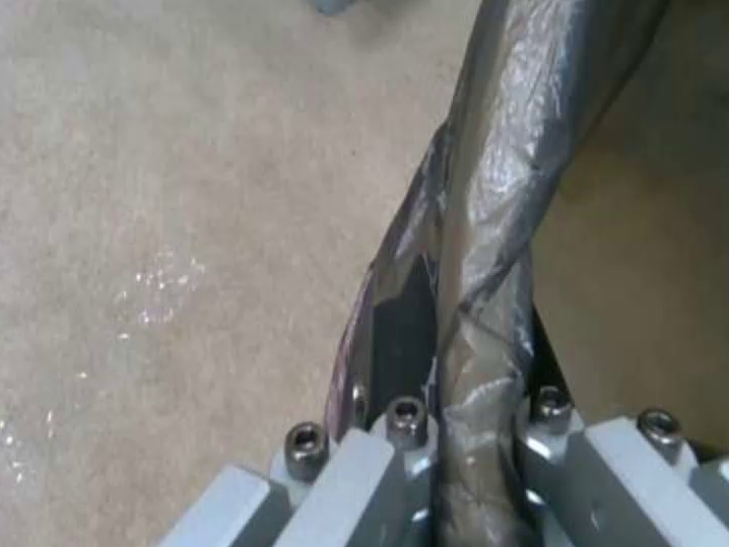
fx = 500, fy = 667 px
<question>From the camera's point of view, is pixel (438, 27) more than 47 centimetres away? Answer yes or no.</question>
<answer>Yes.</answer>
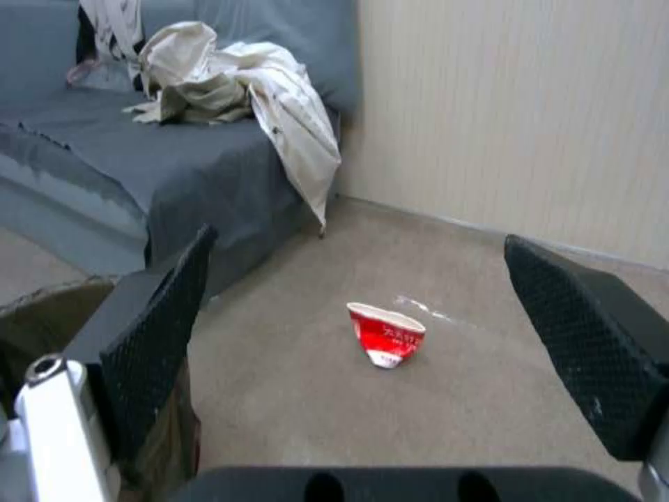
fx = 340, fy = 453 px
<question>From the camera's point of view, is pixel (43, 265) more than 250 centimetres away? Answer yes or no.</question>
<answer>No.</answer>
